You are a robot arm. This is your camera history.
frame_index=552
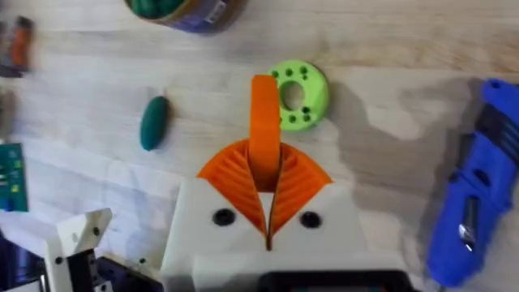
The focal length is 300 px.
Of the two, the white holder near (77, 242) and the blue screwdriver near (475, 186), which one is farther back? The white holder
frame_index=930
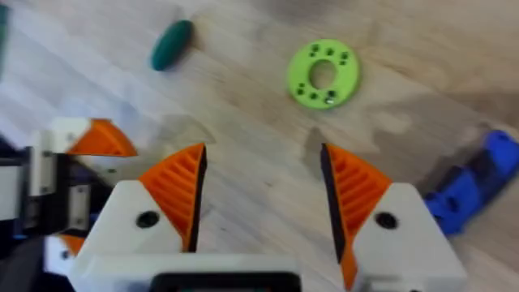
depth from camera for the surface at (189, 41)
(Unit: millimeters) Approx. 461mm
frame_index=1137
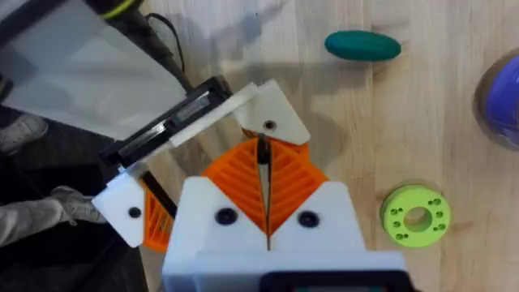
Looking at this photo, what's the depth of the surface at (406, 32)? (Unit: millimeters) Approx. 369mm
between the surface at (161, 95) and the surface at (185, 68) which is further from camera The surface at (185, 68)
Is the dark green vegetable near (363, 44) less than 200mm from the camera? No
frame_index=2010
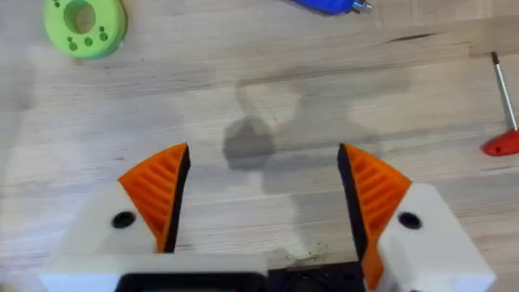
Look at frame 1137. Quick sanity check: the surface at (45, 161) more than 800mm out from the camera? Yes
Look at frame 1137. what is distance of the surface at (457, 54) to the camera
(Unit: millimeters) Approx. 372mm
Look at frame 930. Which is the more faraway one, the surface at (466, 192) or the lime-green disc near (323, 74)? The lime-green disc near (323, 74)
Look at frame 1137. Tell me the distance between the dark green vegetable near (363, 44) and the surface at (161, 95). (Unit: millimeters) Approx. 250mm
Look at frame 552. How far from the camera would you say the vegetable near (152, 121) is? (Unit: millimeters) Approx. 466mm
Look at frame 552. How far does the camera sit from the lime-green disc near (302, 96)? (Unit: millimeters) Approx. 384mm
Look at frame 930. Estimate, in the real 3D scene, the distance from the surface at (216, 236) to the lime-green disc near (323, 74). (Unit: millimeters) Approx. 297mm
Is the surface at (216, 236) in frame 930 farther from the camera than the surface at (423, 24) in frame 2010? Yes
